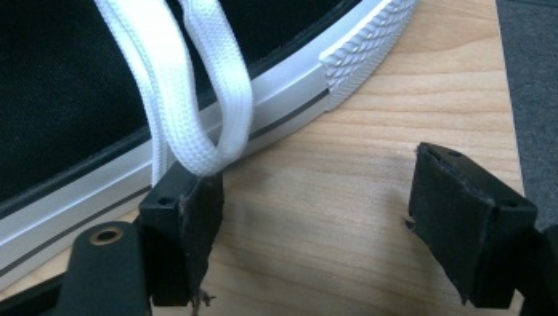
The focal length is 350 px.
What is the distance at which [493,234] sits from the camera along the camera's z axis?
7.0cm

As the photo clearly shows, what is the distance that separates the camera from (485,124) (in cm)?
14.8

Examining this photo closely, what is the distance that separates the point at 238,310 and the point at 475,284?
8.3cm

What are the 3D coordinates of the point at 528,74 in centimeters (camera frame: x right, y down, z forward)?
(65.3, -21.8, 89.4)

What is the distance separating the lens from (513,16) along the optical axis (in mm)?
993

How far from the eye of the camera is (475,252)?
0.073 metres

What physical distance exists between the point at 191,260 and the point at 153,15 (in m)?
0.051

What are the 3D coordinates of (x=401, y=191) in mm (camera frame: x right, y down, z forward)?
(50, 14, 140)

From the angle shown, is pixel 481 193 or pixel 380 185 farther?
pixel 380 185

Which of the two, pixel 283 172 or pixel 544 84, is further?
pixel 544 84

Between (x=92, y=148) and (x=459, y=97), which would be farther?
(x=459, y=97)

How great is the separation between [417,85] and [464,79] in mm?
22

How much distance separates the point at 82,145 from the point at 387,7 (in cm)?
12.5

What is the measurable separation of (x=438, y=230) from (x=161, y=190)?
2.68 inches

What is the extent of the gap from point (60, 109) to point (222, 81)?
81mm

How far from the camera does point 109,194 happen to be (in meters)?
0.132

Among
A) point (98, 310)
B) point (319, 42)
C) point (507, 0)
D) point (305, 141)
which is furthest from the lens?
point (507, 0)

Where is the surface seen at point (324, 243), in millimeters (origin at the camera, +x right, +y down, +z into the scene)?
(18, 33, 135)

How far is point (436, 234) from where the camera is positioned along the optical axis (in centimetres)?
8.8

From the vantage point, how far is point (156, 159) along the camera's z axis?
110mm

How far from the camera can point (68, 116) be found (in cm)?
13.1

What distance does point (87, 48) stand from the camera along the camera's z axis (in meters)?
0.138

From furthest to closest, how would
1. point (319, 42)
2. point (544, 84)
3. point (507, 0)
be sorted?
point (507, 0) > point (544, 84) > point (319, 42)
